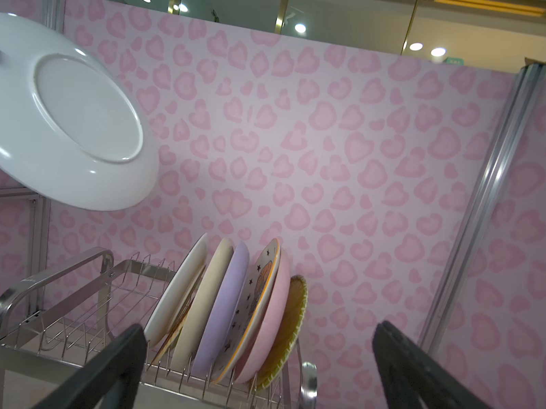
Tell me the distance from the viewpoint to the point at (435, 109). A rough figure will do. ~587 mm
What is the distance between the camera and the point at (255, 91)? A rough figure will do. ~627 mm
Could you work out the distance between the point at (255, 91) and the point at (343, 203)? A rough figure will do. ~373 mm
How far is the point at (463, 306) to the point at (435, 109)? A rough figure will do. ~450 mm
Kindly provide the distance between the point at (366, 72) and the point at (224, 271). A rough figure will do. ~575 mm
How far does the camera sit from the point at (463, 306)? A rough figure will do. ~580 mm
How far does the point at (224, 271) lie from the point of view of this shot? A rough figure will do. ~307 mm
